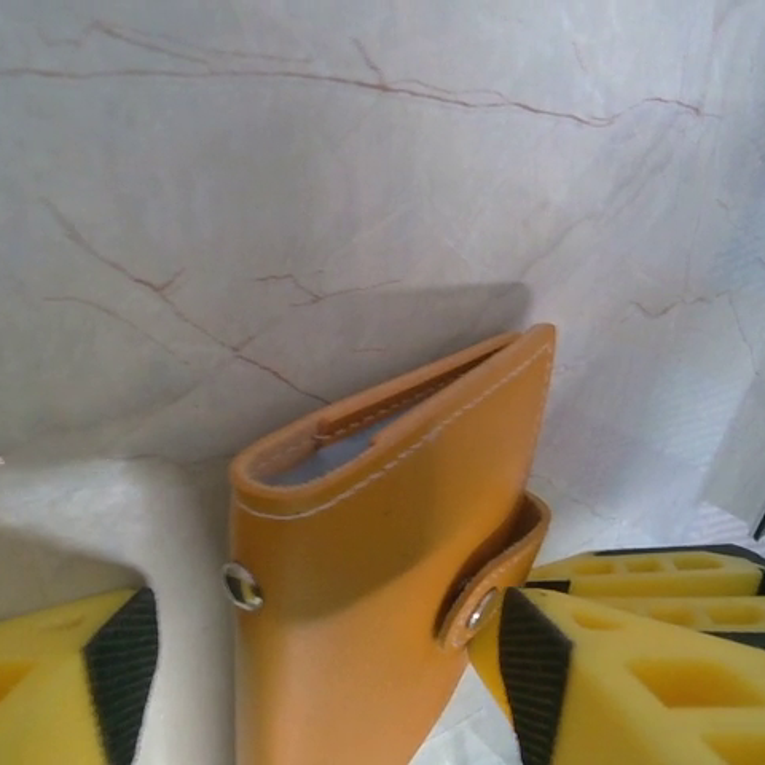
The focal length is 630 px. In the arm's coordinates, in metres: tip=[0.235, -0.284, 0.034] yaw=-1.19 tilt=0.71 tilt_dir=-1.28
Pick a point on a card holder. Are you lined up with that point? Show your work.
Card holder: at (378, 574)
Spot straight below the gripper: (326, 621)
Gap right in the picture ≈ 0.009 m
Gap up in the picture ≈ 0.005 m
Picture right, in the arm's axes = (cos(yaw), sin(yaw)) = (cos(-1.19), sin(-1.19)) = (0.372, -0.928)
Picture up, in the arm's axes = (-sin(yaw), cos(yaw)) = (0.928, 0.372)
Move = gap right * picture right + gap up * picture up = 0.009 * (0.372, -0.928) + 0.005 * (0.928, 0.372) = (0.008, -0.006) m
Target = tip + move = (0.235, -0.284) + (0.008, -0.006) = (0.243, -0.290) m
Distance to move = sqrt(0.008^2 + (-0.006)^2) = 0.010 m
Lined up (within 0.02 m)? 0.010 < 0.02, so yes
